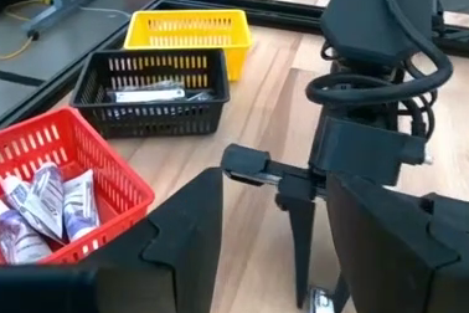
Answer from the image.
EE-frame delta to the small white tube near column 81, row 216: left 5.3 inches, down 4.8 inches, forward 6.7 inches
L/R offset to the red basket near column 56, row 138: left 7.2 inches
range to the black basket near column 117, row 70 from gripper tips: 15.8 inches
axial distance tip to the red basket near column 56, row 138: 9.7 inches
